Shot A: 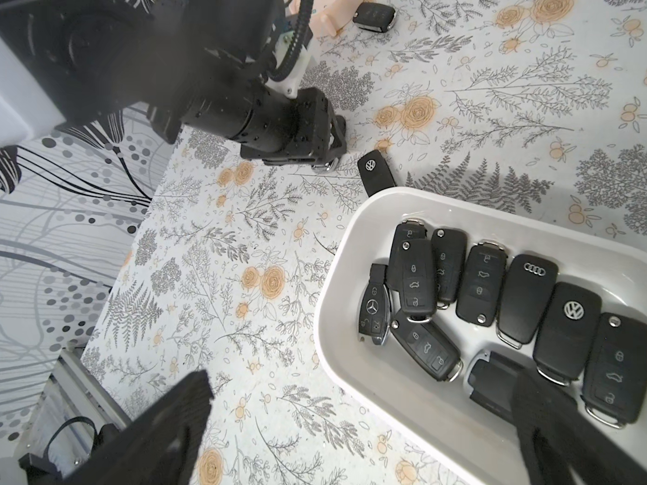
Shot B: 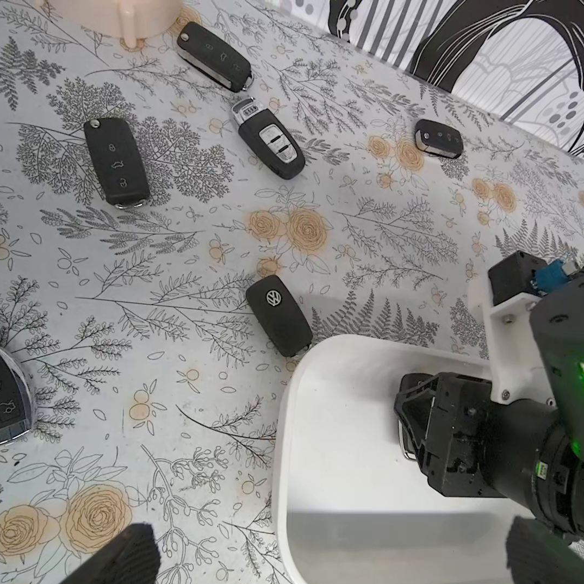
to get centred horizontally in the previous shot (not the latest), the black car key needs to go left.
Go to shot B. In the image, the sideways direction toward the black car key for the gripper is left.
